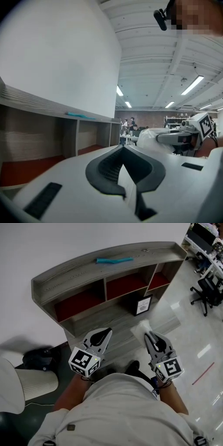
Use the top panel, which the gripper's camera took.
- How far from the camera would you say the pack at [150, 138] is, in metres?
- Roughly 0.163 metres.
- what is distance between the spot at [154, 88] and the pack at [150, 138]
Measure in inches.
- The distance is about 125.9 inches.
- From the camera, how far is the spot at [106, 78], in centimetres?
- 72.1 centimetres, roughly.
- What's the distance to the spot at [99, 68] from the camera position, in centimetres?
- It's roughly 58.7 centimetres from the lens.
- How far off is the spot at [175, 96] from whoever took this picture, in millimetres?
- The spot at [175, 96] sits about 2598 millimetres away.
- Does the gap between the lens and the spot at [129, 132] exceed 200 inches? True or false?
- False.
